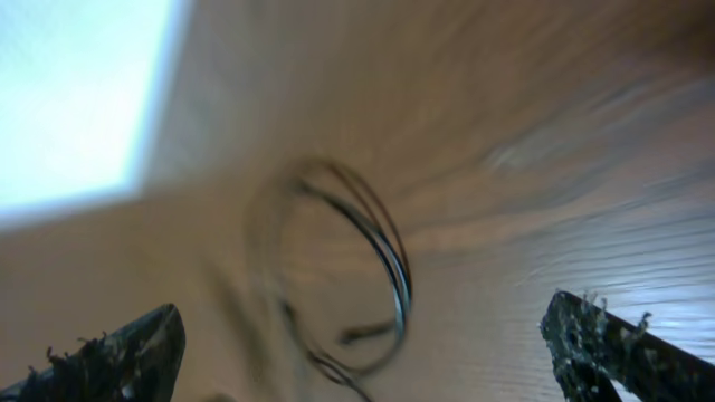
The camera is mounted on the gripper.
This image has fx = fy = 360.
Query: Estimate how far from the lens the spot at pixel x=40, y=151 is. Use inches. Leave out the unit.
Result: 23.6
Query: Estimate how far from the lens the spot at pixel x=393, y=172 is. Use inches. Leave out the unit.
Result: 9.7
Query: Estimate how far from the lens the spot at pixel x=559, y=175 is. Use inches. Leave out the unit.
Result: 6.6
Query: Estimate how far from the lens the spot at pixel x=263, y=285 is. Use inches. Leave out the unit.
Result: 19.4
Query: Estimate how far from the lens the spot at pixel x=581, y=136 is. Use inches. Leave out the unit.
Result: 6.2
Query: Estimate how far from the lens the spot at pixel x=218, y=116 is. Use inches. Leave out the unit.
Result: 17.2
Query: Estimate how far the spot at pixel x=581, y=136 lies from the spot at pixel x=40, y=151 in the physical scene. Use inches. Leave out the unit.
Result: 30.2
